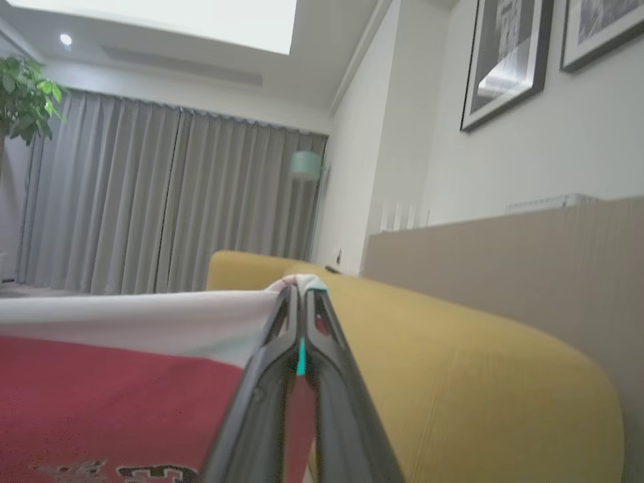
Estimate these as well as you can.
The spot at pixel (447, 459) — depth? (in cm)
35.7 centimetres.
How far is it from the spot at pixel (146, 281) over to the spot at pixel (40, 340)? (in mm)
3640 millimetres.
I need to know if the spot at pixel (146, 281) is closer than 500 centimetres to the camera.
Yes.
